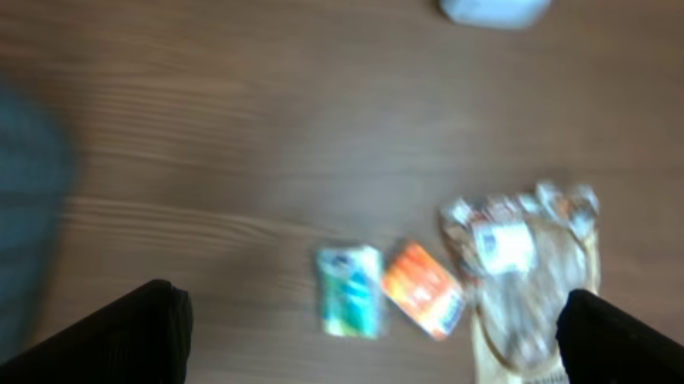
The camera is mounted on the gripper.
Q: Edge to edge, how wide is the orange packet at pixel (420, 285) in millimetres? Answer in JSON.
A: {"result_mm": 50}
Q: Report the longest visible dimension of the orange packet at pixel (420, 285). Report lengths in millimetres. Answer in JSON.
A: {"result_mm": 77}
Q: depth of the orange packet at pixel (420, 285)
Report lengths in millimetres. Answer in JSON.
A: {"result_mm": 405}
